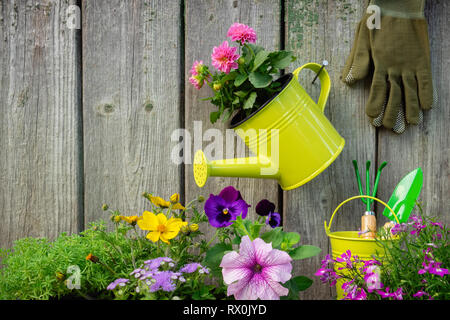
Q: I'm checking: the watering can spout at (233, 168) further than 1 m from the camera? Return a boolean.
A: false
